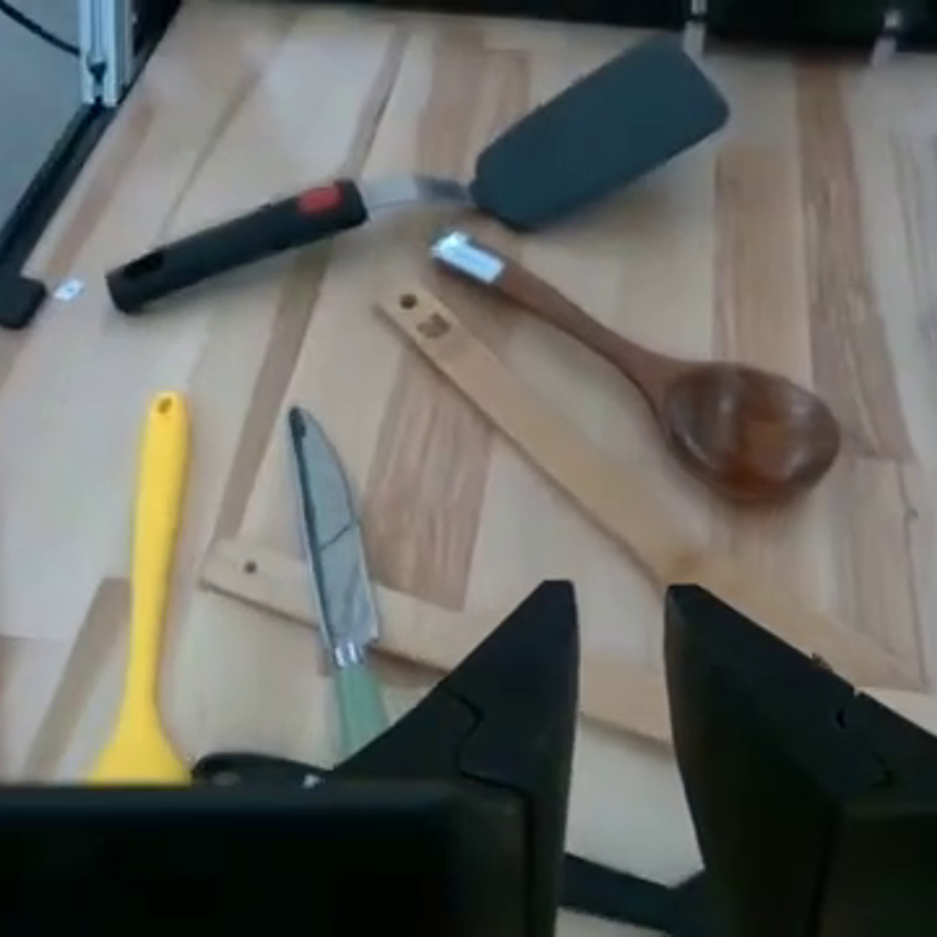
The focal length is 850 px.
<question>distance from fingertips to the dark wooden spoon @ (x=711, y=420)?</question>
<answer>23.3 centimeters</answer>
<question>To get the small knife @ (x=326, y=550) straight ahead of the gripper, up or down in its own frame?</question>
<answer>down</answer>
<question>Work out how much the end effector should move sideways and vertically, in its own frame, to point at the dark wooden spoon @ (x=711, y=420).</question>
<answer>right: 5.4 centimeters and down: 4.2 centimeters</answer>
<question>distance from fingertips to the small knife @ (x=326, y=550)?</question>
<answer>22.1 centimeters</answer>
